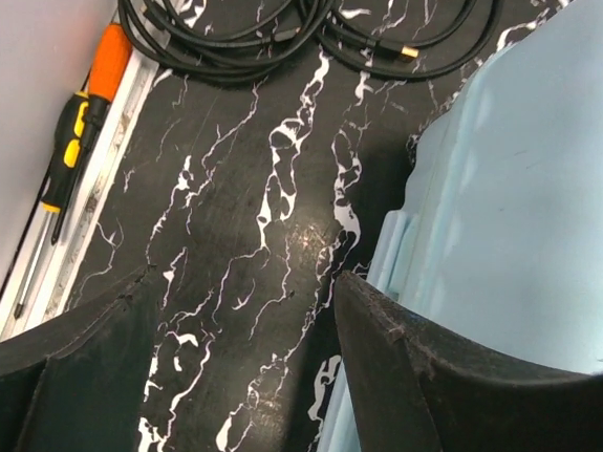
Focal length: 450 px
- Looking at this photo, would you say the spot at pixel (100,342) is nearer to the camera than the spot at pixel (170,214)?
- Yes
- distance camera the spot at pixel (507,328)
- 0.158 meters
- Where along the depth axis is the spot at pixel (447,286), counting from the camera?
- 0.196 meters
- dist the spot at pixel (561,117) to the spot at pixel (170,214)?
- 0.258 meters
